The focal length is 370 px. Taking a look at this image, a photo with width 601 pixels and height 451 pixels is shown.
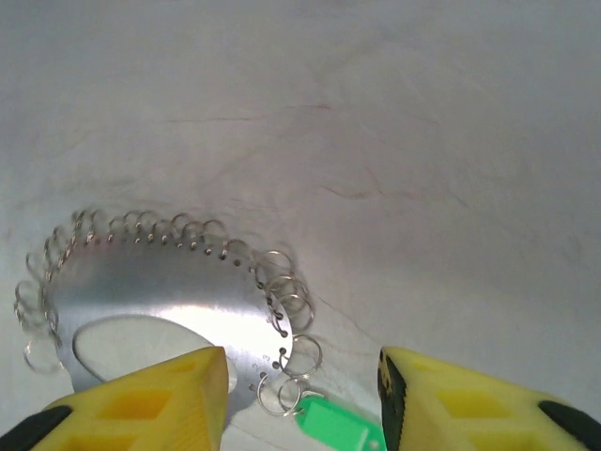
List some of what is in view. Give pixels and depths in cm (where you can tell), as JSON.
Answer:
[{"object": "green key", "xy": [340, 429], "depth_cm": 18.8}, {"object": "keyring", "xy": [170, 301]}]

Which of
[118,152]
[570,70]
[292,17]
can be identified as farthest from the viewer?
[118,152]

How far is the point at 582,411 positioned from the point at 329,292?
125 millimetres

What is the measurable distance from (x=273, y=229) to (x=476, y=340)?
11.7cm

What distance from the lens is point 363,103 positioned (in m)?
0.200

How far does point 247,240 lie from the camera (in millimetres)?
211

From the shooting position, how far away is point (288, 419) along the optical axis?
7.77 inches

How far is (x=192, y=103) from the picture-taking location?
22.8 cm

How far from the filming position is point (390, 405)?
81 millimetres

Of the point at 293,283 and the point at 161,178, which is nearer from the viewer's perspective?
the point at 293,283

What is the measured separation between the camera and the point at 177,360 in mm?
82

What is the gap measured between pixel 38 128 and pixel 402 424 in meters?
0.296

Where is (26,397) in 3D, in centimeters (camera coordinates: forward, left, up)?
(24.2, 17.9, -11.3)

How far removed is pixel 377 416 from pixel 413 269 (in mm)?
77

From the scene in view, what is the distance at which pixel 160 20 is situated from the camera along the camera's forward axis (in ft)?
0.784

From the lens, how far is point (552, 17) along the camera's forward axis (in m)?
0.180

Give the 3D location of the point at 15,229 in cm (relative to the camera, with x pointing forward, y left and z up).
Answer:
(25.7, 19.7, -0.2)

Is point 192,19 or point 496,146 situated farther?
point 192,19
